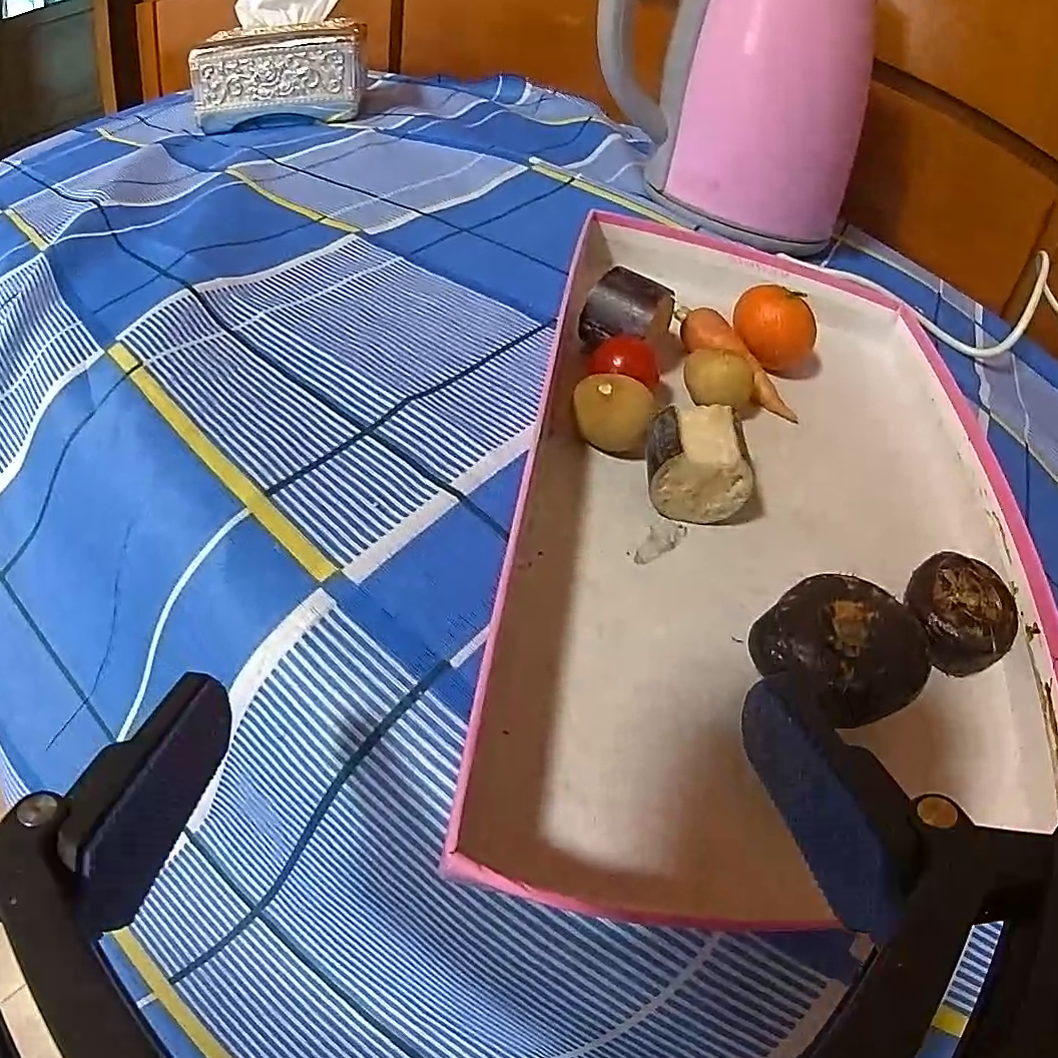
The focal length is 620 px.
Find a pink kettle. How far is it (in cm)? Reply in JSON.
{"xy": [753, 125], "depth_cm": 30.0}
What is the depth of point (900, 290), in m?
0.359
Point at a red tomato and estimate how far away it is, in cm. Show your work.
Location: (626, 356)
Endpoints: (595, 350), (657, 366)
Apparent size = sqrt((657 - 595)^2 + (366 - 350)^2) = 64 px
Actual size: about 2.3 cm
Distance from the camera = focal length * actual size / apparent size = 620 * 2.3 / 64 = 22.3 cm
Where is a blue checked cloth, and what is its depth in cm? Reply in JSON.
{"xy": [247, 370], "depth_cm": 22.8}
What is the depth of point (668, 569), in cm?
17.7
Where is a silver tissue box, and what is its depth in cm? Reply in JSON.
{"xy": [309, 71], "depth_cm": 46.1}
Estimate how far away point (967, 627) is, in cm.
14.4
